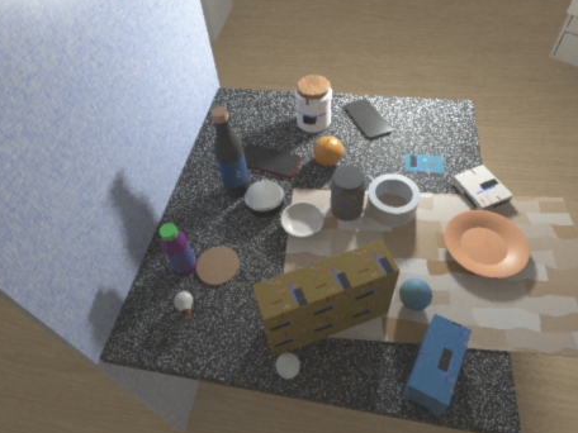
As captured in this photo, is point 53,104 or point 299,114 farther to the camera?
point 299,114

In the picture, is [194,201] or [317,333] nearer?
[317,333]

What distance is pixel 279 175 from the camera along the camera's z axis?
0.996 metres

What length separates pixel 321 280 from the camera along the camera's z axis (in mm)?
654

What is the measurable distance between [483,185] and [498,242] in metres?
0.132

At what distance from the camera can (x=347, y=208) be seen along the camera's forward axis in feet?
2.837

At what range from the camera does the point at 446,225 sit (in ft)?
2.839

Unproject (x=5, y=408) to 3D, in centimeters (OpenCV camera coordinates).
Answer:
(-88.1, 59.4, 133.8)

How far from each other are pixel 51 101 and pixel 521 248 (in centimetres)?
84.2

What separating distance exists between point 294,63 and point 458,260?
1.769 metres

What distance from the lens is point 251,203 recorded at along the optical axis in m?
0.911

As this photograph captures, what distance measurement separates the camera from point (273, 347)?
717 millimetres

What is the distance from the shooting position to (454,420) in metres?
0.685

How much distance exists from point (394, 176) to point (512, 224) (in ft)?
0.801

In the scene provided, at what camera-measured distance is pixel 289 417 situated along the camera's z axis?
4.202 ft

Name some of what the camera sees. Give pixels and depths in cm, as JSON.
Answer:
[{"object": "jar", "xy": [313, 103], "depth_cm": 99.3}, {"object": "box", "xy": [437, 365], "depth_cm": 66.3}, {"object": "ball", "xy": [416, 294], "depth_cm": 74.7}, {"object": "bottle", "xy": [178, 250], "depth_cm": 78.6}]

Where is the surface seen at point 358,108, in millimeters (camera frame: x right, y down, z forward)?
(182, -286, 1108)
